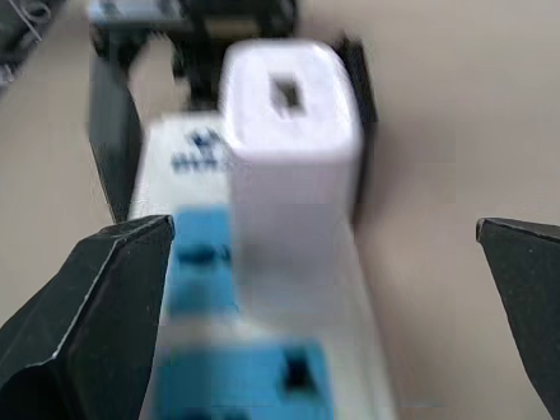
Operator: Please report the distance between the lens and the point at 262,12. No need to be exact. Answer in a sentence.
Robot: It's 18 cm away.
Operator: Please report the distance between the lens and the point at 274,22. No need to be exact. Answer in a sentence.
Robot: It's 18 cm away.
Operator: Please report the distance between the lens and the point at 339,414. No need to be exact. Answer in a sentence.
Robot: It's 10 cm away.
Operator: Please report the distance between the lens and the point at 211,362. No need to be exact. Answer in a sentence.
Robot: It's 11 cm away.
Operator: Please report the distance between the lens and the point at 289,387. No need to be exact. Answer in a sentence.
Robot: It's 10 cm away.
